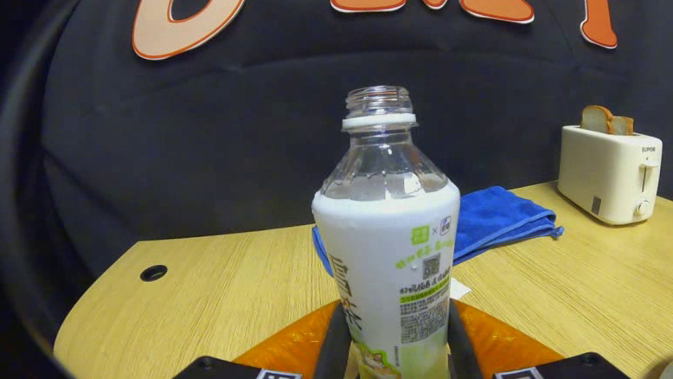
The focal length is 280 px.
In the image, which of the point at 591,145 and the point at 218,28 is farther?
the point at 218,28

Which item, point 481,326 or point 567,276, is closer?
point 481,326

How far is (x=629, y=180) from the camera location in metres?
0.25

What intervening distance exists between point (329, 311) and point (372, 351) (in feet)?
0.11

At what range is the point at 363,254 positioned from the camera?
0.09m

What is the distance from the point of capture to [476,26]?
38.9 cm

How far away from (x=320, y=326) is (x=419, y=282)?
5.5 centimetres

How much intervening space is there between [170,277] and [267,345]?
38.0cm

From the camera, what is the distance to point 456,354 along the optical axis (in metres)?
0.09

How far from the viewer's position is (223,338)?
0.808 feet

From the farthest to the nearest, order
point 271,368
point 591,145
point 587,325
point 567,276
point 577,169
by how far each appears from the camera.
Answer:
point 577,169, point 591,145, point 567,276, point 587,325, point 271,368

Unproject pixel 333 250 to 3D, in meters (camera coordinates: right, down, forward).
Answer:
(-0.002, 0.026, 0.102)

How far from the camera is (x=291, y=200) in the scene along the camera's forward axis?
0.54 m

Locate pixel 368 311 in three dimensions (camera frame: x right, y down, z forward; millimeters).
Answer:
(11, 56, 102)

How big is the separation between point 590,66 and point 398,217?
755mm

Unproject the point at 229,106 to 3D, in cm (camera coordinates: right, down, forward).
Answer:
(-20.3, -16.7, 46.4)

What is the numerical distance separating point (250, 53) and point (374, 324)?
497 mm

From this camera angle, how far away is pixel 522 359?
0.206 ft

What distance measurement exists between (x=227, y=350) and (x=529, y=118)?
0.69 meters

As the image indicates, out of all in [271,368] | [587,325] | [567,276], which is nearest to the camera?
[271,368]

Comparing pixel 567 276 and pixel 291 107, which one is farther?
pixel 291 107

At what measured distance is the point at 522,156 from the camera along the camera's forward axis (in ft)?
1.67

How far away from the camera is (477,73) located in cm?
43.3
